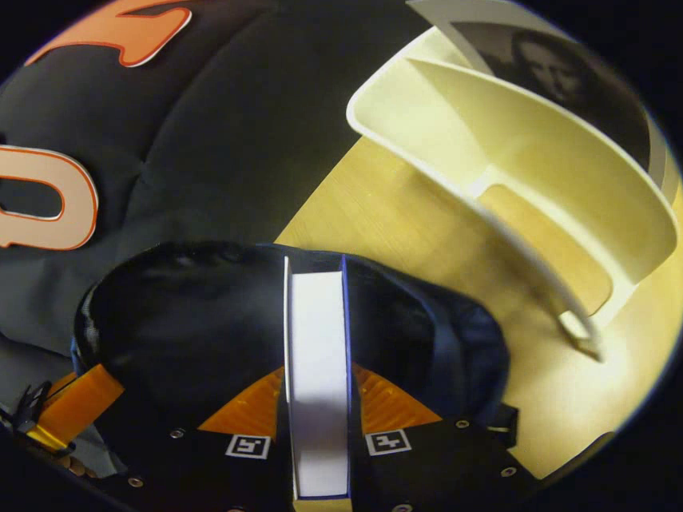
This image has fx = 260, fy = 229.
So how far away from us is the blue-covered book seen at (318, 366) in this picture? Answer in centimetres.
That's 12.3 cm.
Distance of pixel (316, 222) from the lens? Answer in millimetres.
Its depth is about 473 mm.
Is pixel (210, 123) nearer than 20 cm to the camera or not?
No.
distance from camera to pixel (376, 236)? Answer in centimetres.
It's about 36.3 cm away.
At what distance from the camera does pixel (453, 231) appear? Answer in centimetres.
Depth: 28.0 cm.
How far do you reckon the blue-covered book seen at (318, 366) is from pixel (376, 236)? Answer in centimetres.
Around 26.6 cm, point to point.
